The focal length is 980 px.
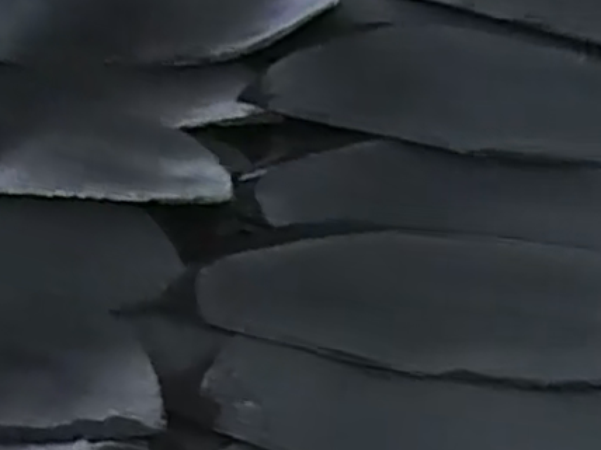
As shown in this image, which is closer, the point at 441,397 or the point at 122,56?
the point at 441,397

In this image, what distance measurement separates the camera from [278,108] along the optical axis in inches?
12.29

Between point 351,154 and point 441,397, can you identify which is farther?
point 351,154

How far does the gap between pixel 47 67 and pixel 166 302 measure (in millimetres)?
107

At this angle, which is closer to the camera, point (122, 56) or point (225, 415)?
point (225, 415)

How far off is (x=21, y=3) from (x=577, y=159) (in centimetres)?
19.7

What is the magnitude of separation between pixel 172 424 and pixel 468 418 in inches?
3.01

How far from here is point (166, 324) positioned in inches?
10.43

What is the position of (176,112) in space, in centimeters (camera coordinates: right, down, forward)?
(-4.0, -3.6, 31.5)

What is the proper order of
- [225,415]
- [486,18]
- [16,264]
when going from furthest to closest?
[486,18]
[16,264]
[225,415]

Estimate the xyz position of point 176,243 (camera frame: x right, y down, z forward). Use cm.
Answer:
(-3.6, 0.5, 28.0)

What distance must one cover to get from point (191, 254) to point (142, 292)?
18 millimetres

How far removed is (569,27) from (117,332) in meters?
0.178

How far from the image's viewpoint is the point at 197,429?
0.818ft

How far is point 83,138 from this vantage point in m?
0.306

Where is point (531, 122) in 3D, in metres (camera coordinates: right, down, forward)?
(0.071, -0.031, 0.303)

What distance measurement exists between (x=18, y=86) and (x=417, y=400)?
0.555 ft

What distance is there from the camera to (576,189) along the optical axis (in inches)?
11.31

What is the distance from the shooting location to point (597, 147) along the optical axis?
29.6 cm

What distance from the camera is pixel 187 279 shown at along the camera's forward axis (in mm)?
273

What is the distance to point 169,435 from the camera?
0.247 m

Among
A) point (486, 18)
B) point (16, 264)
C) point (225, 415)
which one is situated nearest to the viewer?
point (225, 415)

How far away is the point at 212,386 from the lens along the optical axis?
0.254 metres
